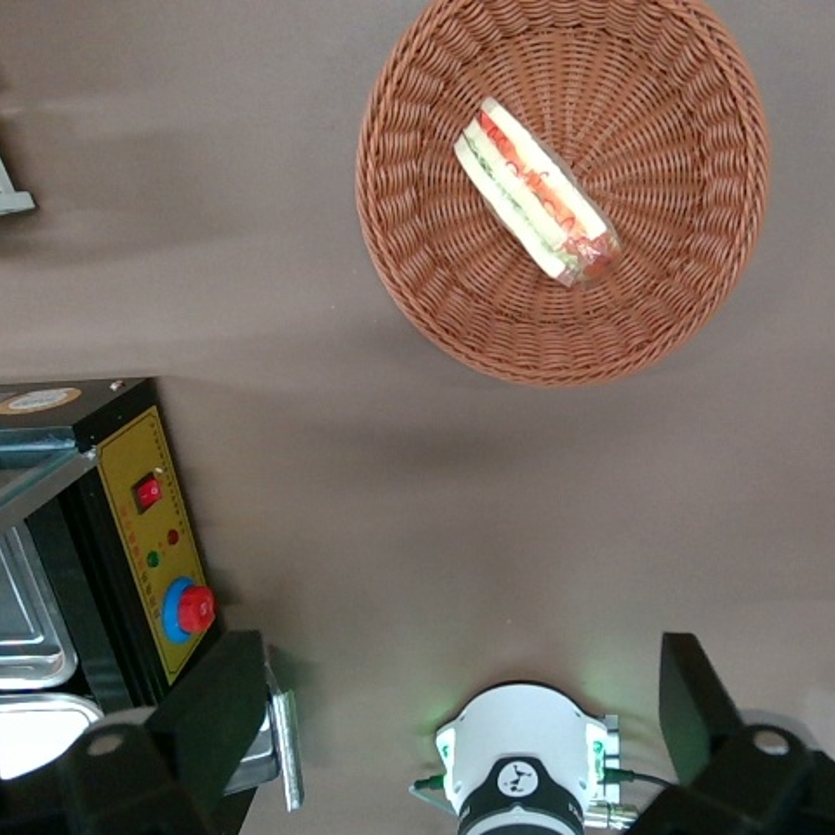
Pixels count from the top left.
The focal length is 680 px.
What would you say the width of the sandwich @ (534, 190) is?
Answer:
5.1 centimeters wide.
